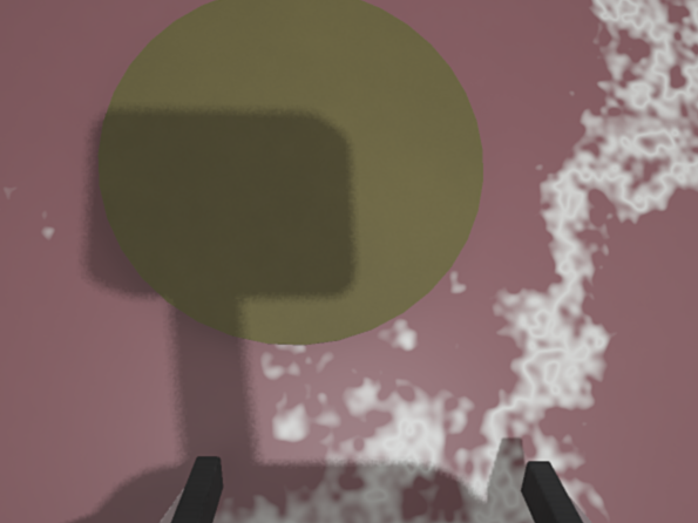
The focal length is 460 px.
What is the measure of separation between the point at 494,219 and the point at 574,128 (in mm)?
37

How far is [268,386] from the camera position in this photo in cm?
10.8

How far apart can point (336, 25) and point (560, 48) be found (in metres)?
0.07

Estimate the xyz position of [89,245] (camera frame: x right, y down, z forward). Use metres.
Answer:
(-0.063, -0.004, 0.111)

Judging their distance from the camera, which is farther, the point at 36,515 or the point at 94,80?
the point at 94,80

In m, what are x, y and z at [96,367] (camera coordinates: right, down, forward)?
(-0.058, 0.025, 0.106)

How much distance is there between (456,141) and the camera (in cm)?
12.0

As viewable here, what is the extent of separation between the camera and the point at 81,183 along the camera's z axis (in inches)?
4.50

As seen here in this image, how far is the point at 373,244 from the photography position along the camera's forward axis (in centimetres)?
11.3

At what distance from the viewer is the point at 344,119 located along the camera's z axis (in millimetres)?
119

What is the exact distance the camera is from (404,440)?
0.354 feet

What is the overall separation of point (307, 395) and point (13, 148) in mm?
95

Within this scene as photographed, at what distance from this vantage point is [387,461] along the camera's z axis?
0.350 ft

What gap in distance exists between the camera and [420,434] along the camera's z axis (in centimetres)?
10.9

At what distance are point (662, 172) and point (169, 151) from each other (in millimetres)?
132
